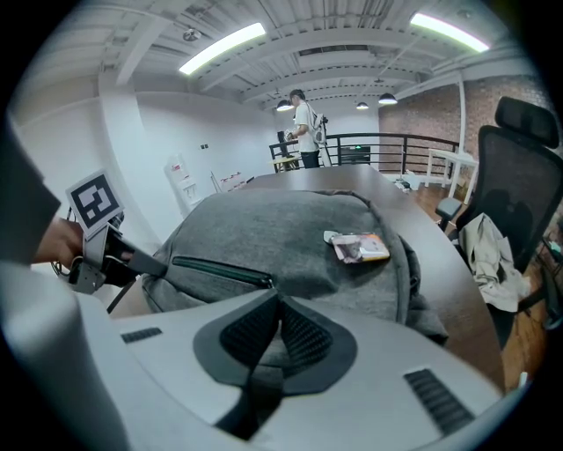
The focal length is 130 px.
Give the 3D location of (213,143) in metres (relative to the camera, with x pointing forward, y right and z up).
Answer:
(2.585, -1.552, 1.871)

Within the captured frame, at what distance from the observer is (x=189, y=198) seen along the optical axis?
1928mm

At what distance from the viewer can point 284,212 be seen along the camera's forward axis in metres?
0.182

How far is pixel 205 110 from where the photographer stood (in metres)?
2.296

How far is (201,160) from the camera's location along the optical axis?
2368 millimetres

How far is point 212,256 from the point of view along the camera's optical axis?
0.448 ft

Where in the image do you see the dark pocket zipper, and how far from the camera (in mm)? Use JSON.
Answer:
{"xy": [220, 273], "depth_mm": 124}

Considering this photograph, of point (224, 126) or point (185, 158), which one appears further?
point (224, 126)

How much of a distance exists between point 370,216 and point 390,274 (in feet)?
0.342

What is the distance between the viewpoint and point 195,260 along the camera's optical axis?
13.7 cm

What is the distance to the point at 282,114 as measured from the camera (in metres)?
4.382

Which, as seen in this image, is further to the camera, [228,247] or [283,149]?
[283,149]

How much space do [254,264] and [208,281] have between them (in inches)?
2.00

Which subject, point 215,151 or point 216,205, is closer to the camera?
point 216,205

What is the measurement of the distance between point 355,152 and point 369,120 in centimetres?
211.7

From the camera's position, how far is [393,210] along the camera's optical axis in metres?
0.289

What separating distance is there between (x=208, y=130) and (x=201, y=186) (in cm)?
139.5

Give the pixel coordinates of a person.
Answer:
[303, 128]

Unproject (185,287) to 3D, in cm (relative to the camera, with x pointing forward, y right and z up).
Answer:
(12.0, -10.6, -7.0)
